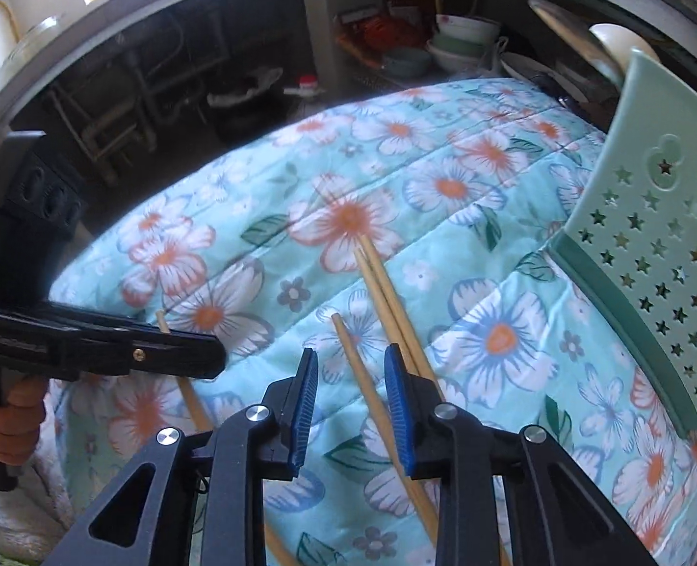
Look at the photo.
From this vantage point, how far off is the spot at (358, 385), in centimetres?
13.1 centimetres
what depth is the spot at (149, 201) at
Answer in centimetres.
21.5 centimetres
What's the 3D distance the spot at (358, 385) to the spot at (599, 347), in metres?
0.135 metres
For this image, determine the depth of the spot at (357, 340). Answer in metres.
0.142 metres
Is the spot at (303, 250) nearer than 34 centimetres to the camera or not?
yes
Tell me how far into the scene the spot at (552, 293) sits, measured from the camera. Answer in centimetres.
14.3 centimetres
